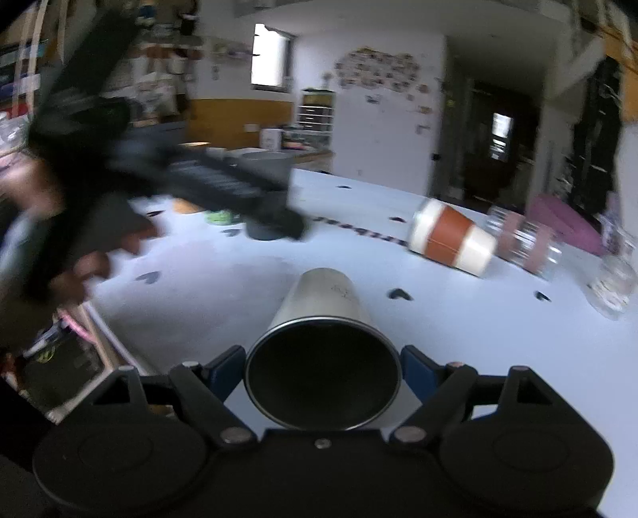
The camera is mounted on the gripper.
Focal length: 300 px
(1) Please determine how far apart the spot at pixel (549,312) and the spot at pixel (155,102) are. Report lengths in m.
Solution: 2.088 metres
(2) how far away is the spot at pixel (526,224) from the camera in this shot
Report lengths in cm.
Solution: 35.0 centimetres
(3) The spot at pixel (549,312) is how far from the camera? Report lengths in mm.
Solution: 280 millimetres
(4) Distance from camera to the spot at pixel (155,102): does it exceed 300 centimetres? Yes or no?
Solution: No
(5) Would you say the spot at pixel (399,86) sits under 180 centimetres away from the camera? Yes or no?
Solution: No
